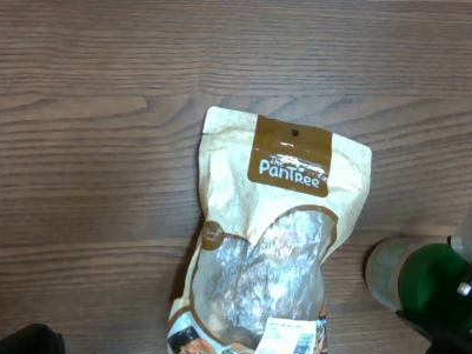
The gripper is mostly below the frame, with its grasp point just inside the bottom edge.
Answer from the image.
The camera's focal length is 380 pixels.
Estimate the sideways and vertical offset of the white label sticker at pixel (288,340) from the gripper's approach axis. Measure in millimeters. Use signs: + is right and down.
[38, 159]
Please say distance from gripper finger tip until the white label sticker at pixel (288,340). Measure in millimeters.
232
